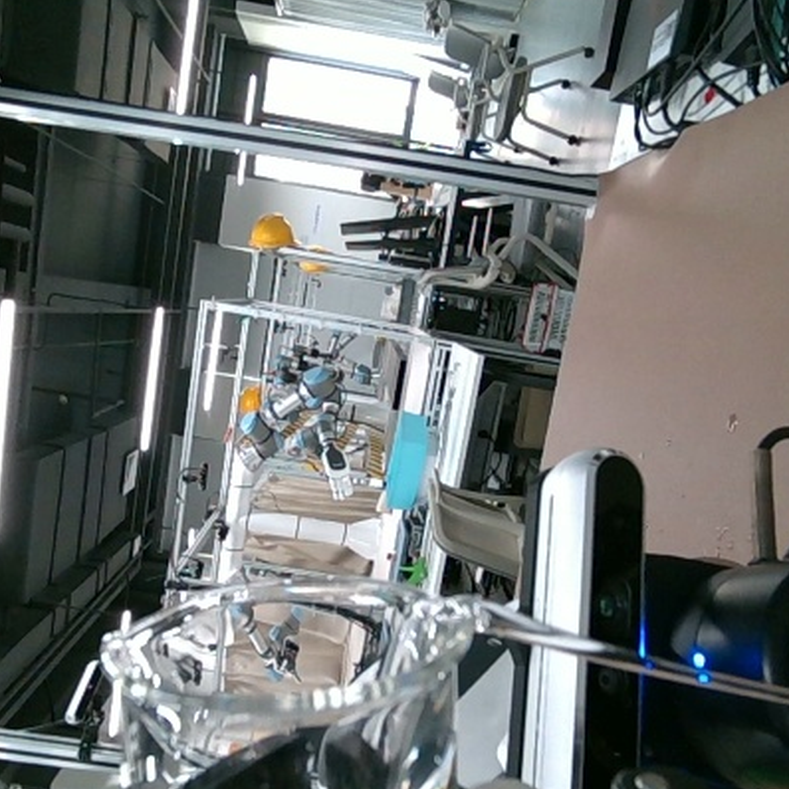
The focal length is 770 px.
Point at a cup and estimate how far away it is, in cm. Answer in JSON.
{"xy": [288, 706], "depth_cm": 10.0}
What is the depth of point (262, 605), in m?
0.139
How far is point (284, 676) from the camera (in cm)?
13.6
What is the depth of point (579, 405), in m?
1.202
